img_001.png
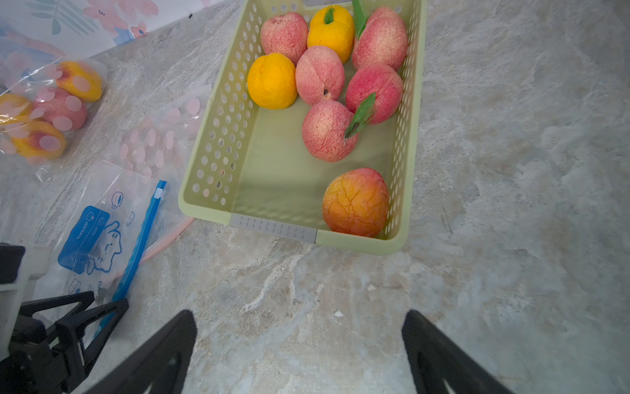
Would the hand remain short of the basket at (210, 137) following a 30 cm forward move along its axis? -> No
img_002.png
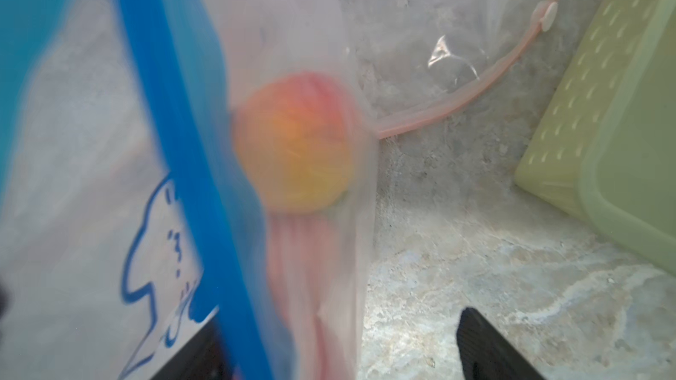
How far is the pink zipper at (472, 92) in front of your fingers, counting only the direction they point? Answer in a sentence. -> I'd say 13.3 cm.
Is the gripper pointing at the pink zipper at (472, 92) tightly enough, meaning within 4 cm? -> No
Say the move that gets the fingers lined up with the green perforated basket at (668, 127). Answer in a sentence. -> The offset is 19.8 cm to the right and 2.5 cm up.
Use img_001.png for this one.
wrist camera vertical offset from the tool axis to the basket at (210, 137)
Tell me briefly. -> 3.2 cm up in the wrist view.
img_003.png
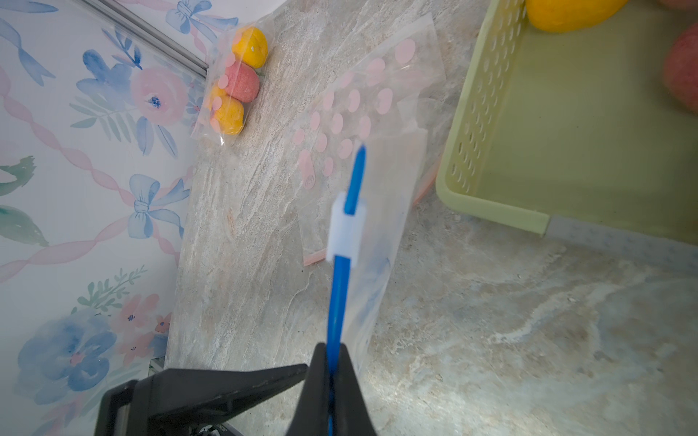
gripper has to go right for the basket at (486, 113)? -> Yes
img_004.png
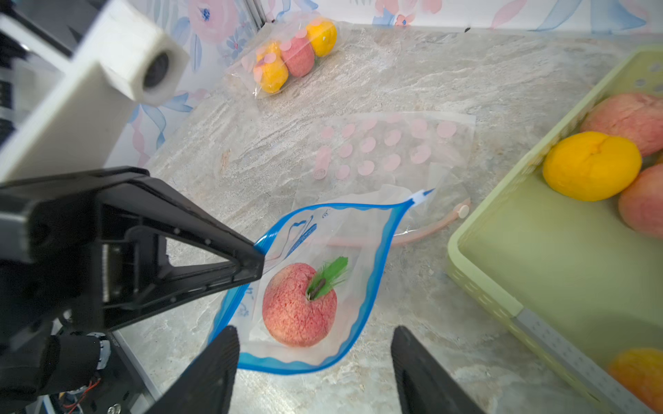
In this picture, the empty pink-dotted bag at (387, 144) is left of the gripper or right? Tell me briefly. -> The empty pink-dotted bag at (387, 144)? right.
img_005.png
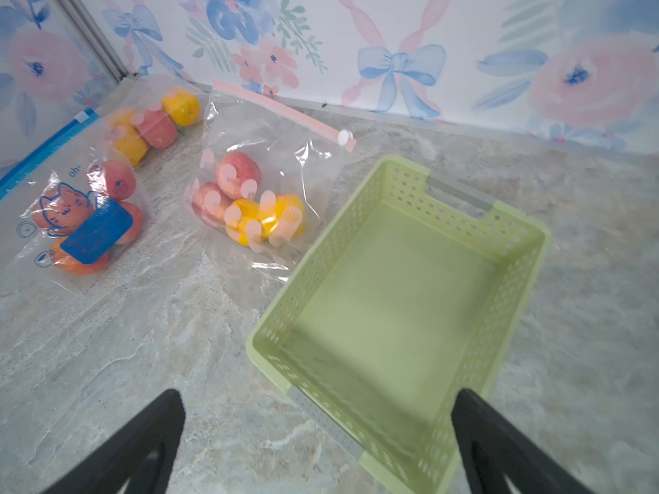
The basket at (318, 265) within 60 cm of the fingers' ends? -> Yes
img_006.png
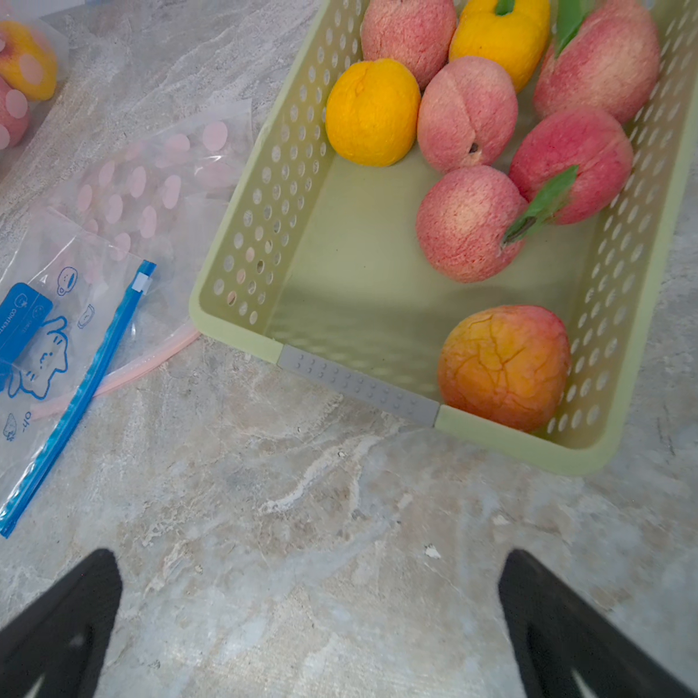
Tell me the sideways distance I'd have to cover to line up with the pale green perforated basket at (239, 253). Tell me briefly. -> Best guess: 4.9 cm to the left.
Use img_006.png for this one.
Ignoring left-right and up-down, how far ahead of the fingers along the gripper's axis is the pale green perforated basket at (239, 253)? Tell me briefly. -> Approximately 18.5 cm.
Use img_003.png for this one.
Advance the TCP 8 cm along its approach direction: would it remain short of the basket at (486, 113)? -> Yes
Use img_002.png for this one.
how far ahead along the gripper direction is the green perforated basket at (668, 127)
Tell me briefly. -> Close to 10.9 cm.
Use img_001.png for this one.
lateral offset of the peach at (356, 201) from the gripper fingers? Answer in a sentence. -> I'd say 5.1 cm to the right.
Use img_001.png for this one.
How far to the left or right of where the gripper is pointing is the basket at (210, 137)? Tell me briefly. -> Something like 10.6 cm to the left.
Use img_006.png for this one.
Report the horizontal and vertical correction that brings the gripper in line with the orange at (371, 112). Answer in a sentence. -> The offset is 3.7 cm to the right and 10.3 cm up.
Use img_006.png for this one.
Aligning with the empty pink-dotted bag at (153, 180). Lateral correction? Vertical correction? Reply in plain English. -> 14.5 cm to the left and 5.7 cm up to line up with the empty pink-dotted bag at (153, 180).
